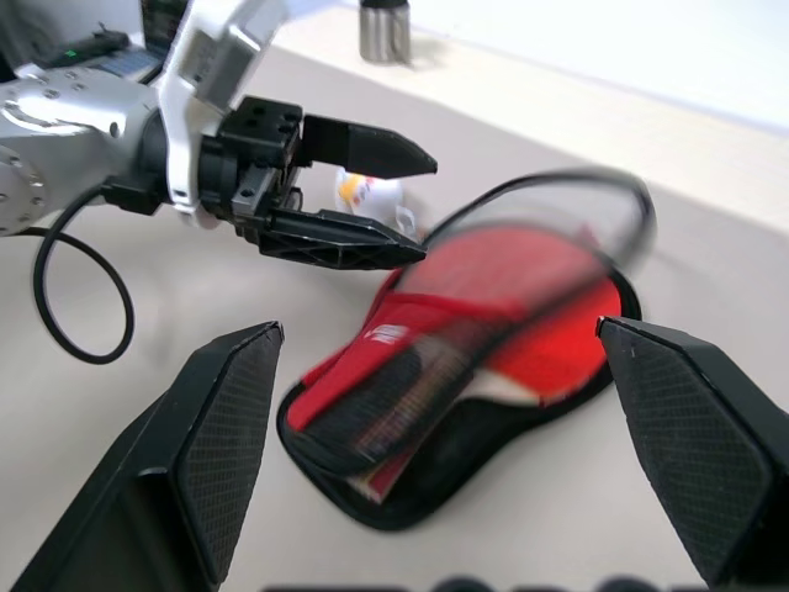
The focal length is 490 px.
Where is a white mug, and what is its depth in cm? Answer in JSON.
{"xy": [364, 190], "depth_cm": 39.8}
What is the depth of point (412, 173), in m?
0.27
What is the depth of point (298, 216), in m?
0.22
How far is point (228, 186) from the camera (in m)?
0.23
